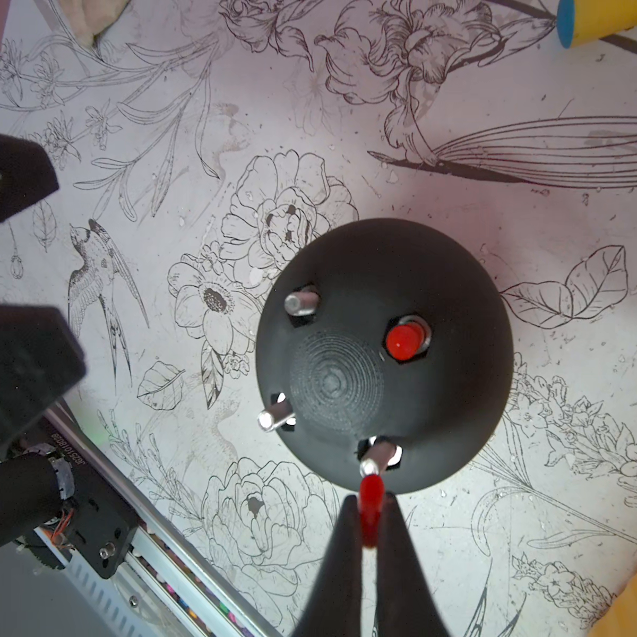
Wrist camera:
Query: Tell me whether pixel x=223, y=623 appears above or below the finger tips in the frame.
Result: below
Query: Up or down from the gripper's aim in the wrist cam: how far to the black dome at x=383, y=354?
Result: 1.0 in up
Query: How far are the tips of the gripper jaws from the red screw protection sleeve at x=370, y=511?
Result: 0.4 in
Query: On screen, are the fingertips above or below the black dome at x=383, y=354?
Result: below
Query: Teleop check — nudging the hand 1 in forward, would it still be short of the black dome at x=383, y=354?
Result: yes
